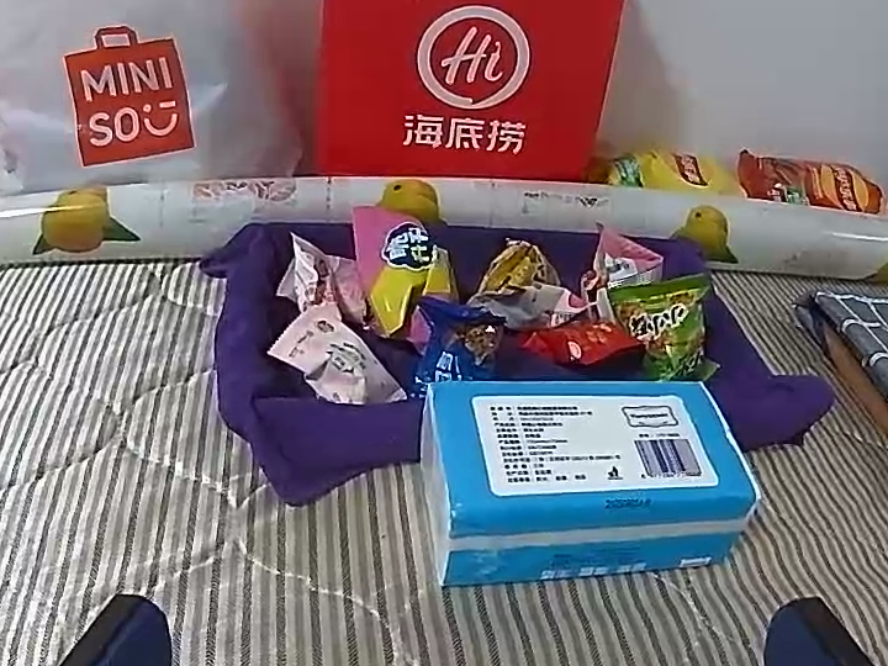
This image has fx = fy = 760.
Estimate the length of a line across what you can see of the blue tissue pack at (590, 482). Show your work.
Real size ≈ 9.6 cm
Edges: (584, 383), (597, 574)
Apparent size = √((597 − 584)² + (574 − 383)²) = 191 px
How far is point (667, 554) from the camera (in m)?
0.367
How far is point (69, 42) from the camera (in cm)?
43.8
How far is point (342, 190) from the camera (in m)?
0.530
